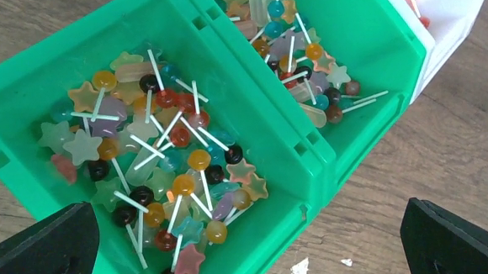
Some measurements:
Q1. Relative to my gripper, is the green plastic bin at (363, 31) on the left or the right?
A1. Right.

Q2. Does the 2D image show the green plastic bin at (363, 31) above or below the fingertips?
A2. Above.

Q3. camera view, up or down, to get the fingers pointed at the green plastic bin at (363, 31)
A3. Up.

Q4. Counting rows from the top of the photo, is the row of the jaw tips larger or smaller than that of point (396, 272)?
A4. Smaller.

